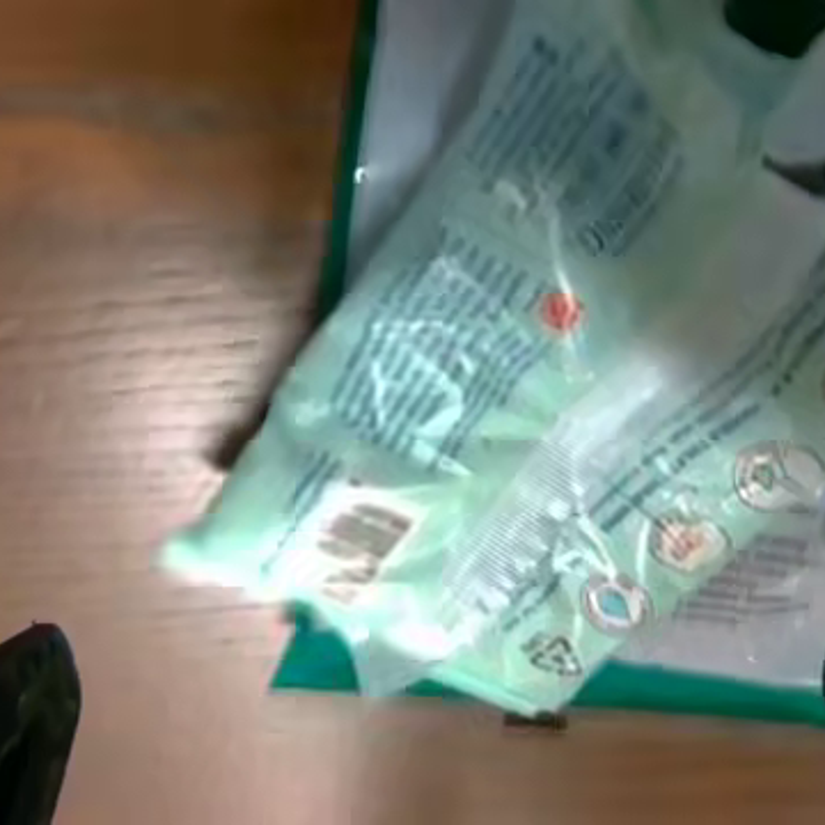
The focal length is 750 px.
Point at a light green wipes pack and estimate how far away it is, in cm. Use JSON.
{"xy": [633, 331], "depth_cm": 10.4}
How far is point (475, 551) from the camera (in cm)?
12.9
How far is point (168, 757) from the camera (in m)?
0.193
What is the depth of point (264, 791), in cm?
20.0
